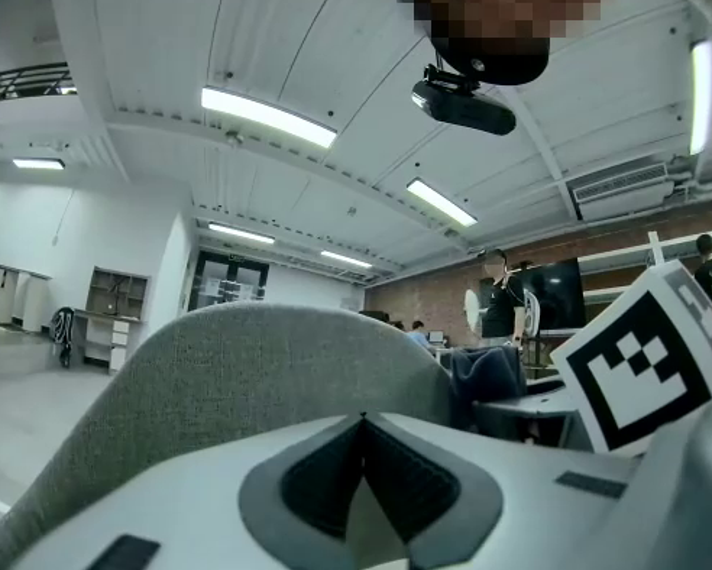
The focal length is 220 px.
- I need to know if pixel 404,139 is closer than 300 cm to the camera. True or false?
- True.
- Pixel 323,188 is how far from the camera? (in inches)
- 122.1 in.
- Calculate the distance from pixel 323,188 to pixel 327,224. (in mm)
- 1089 mm.
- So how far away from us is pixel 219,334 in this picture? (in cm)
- 14.9 cm.
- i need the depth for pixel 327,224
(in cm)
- 415.6 cm.
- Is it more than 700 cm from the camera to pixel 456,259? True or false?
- False.
